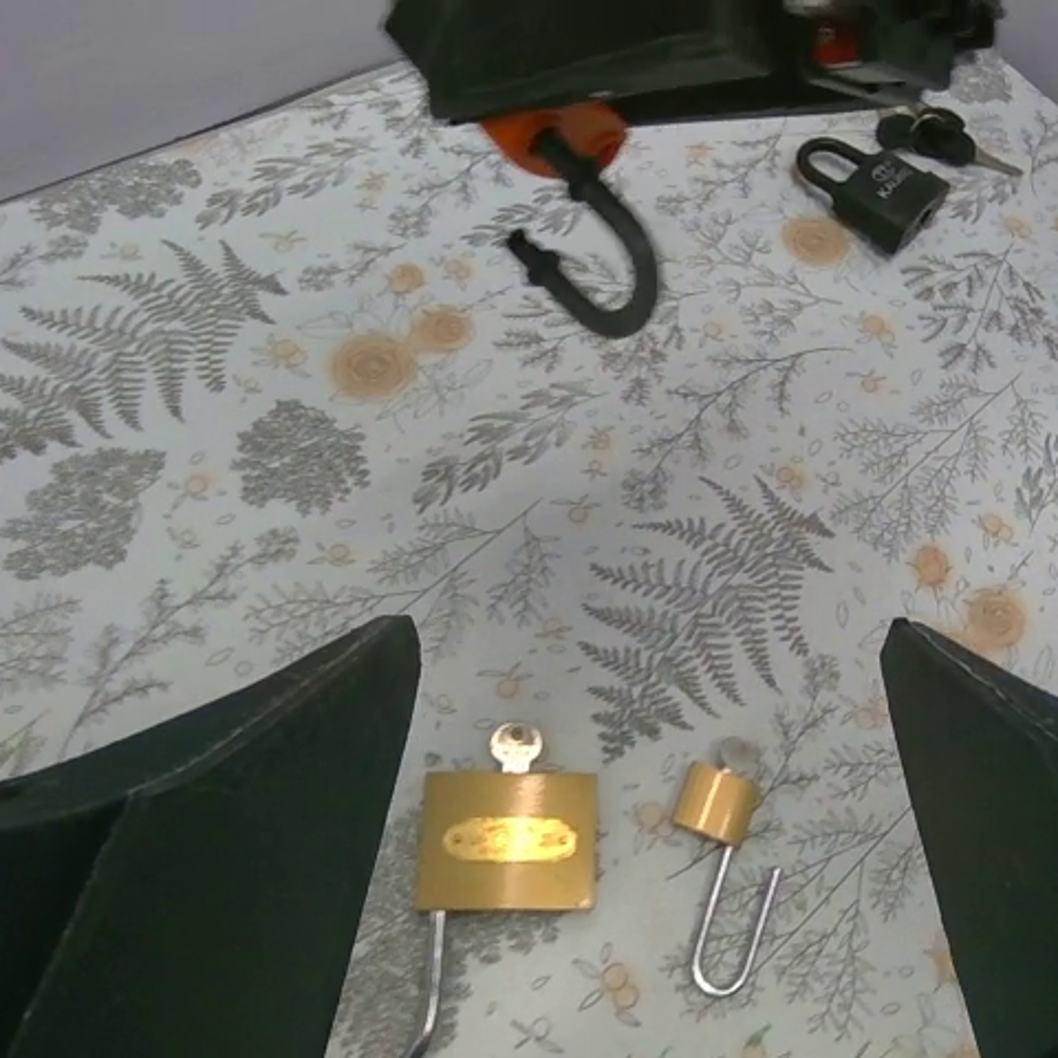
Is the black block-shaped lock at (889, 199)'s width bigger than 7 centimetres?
No.
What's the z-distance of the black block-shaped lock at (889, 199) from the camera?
Approximately 49.4 centimetres.
